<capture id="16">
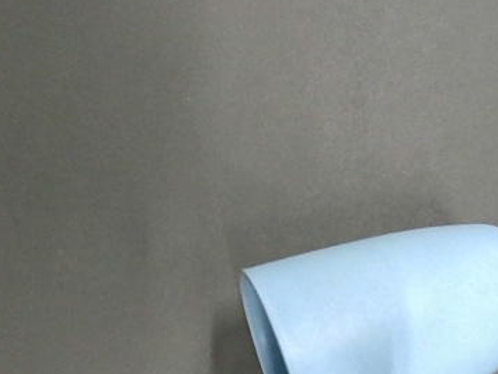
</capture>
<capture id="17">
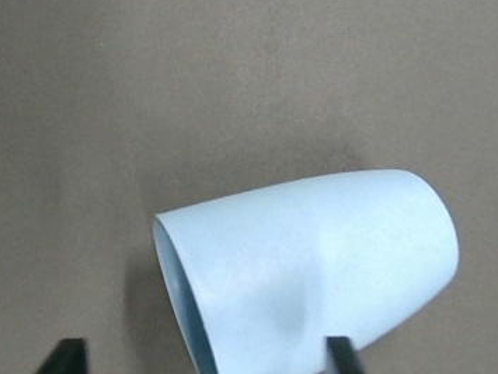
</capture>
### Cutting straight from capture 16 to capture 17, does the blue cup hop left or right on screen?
left

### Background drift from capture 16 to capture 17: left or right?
left

